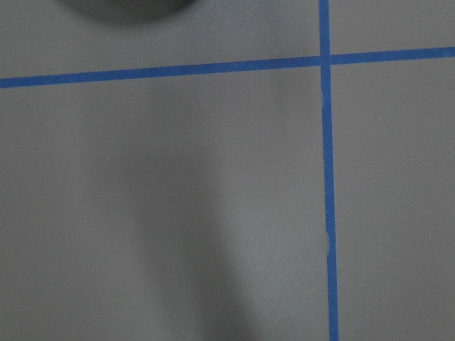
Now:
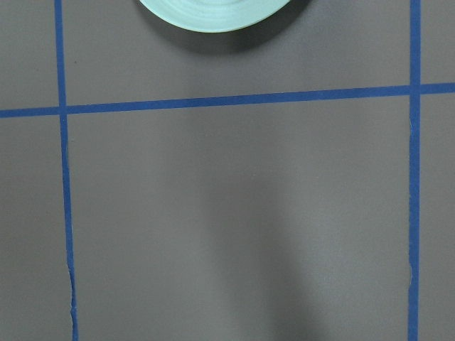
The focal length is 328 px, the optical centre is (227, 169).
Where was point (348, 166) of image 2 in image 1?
[264, 138]
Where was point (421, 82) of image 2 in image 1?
[331, 53]
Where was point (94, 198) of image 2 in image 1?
out of view
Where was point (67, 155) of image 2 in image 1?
out of view
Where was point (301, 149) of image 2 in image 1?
[218, 123]
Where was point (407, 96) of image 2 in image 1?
[318, 67]
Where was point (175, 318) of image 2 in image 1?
[96, 306]
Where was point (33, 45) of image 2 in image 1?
out of view
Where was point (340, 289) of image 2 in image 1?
[262, 262]
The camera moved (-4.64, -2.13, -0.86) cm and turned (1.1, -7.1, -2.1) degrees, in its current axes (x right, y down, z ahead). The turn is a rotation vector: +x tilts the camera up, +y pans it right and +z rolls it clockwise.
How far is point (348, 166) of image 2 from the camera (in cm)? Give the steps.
In image 1: (264, 138)
Lens distortion: small
Corrected for the turn = (264, 138) rotated by (-1.1, 7.1, 2.1) degrees = (307, 146)
Shift in x = 307 − 348 = -41 px
Pixels from centre = 307 − 227 = 80 px
Depth = (focal length × move right − pixels from centre × move ahead) / shift = (328 × (-4.64) − 80 × (-0.86)) / (-41) = (-1521.92 − (-68.8)) / (-41) = -1453.12 / (-41) = 35.4 cm
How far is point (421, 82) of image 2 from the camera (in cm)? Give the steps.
In image 1: (331, 53)
Lens distortion: small
Corrected for the turn = (331, 53) rotated by (-1.1, 7.1, 2.1) degrees = (381, 59)
Shift in x = 381 − 421 = -40 px
Pixels from centre = 381 − 227 = 154 px
Depth = (focal length × move right − pixels from centre × move ahead) / shift = (328 × (-4.64) − 154 × (-0.86)) / (-40) = (-1521.92 − (-132.44)) / (-40) = -1389.48 / (-40) = 34.7 cm
